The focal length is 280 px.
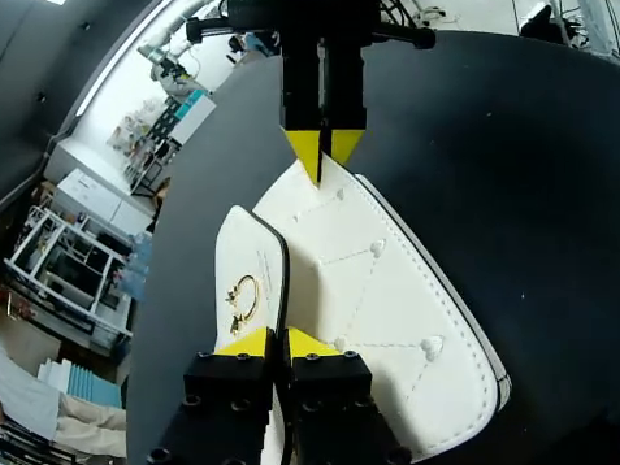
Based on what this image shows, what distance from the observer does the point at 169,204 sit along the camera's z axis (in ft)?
2.527

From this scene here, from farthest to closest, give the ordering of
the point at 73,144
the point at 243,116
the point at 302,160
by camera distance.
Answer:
1. the point at 73,144
2. the point at 243,116
3. the point at 302,160

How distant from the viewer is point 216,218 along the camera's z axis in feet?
1.379

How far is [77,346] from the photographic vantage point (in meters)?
2.072

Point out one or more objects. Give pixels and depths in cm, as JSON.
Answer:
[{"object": "white bag", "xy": [380, 301], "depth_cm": 11.1}, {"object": "gold clasp", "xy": [242, 299], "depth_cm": 16.1}]

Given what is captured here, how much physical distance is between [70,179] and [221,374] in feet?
19.216

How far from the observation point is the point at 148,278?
1.730ft

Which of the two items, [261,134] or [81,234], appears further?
[81,234]

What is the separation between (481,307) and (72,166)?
636.0cm

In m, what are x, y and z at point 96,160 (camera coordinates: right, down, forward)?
(-4.361, -1.533, 4.306)

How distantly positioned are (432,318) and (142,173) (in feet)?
18.774

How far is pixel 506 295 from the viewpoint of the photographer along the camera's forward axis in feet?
0.368

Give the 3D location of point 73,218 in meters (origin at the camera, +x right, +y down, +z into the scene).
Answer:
(-4.269, -0.259, 3.642)

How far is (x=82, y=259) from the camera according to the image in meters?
3.310

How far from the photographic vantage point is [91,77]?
3.303m

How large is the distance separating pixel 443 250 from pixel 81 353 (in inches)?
151.17

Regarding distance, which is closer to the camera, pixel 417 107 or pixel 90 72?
pixel 417 107

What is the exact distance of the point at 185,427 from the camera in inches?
2.18
